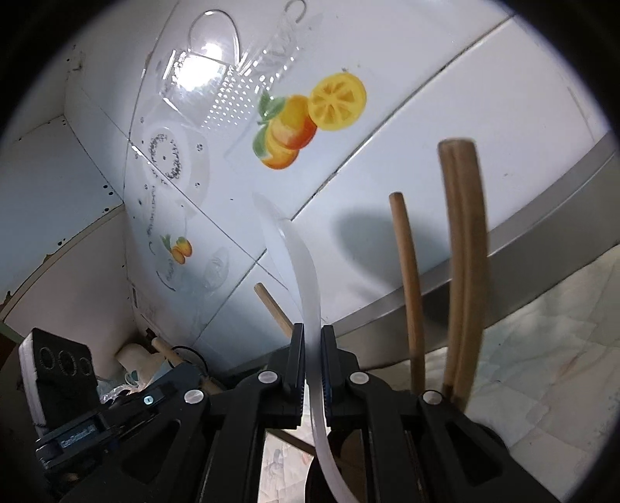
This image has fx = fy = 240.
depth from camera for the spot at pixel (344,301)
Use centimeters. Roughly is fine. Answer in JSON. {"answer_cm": 24}
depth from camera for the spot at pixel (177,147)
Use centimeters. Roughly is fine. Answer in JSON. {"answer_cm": 20}
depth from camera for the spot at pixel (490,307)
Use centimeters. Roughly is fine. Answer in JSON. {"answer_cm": 14}
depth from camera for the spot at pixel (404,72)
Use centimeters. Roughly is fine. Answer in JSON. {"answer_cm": 10}
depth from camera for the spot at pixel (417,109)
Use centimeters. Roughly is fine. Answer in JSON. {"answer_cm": 12}
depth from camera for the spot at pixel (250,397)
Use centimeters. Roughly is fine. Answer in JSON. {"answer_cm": 7}
